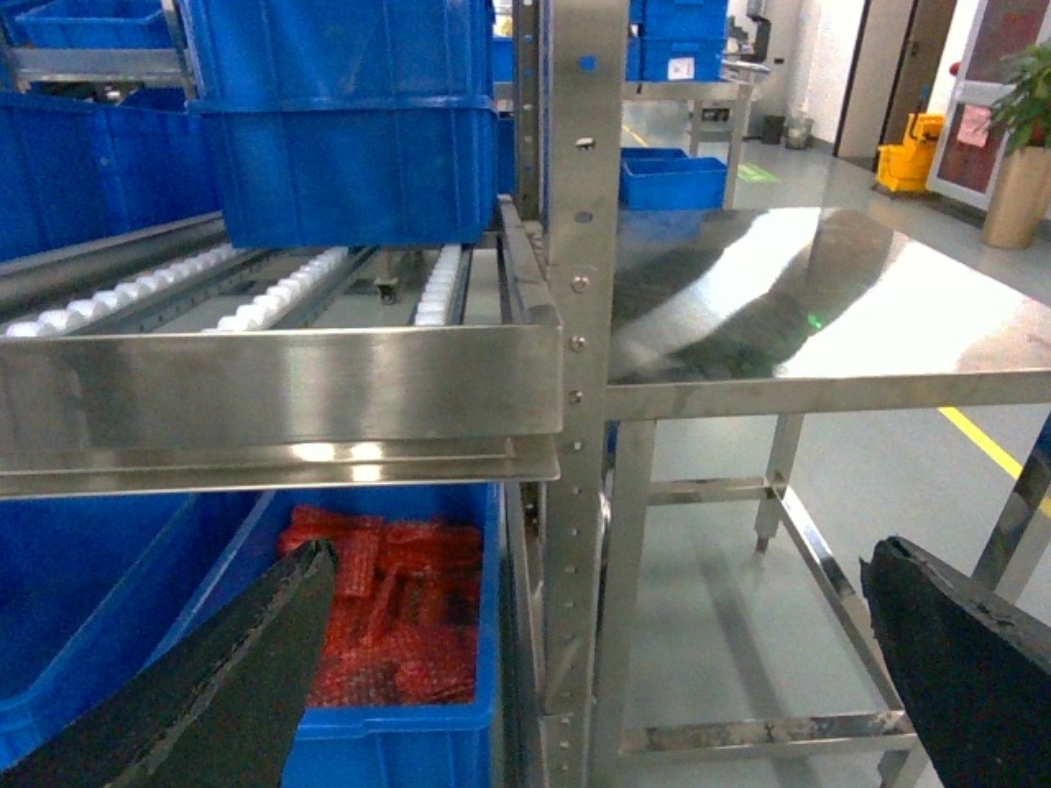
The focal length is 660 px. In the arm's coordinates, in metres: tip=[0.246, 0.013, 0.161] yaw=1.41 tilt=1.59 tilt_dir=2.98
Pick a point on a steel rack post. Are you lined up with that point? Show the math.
Steel rack post: pixel (583, 378)
Spot straight below the gripper: below the picture
Gap right in the picture ~ 0.021 m
Gap up in the picture ~ 0.400 m
Picture right, in the arm's axes = (cos(yaw), sin(yaw)) = (cos(1.41), sin(1.41)) = (0.160, 0.987)
Picture up, in the arm's axes = (-sin(yaw), cos(yaw)) = (-0.987, 0.160)
Move = gap right * picture right + gap up * picture up = 0.021 * (0.160, 0.987) + 0.400 * (-0.987, 0.160) = (-0.391, 0.085) m
Target = tip + move = (0.246, 0.013) + (-0.391, 0.085) = (-0.145, 0.098) m
Length of the move = sqrt((-0.391)**2 + 0.085**2) = 0.400 m
Lined up (within 0.02 m)? 0.400 >= 0.02, so no
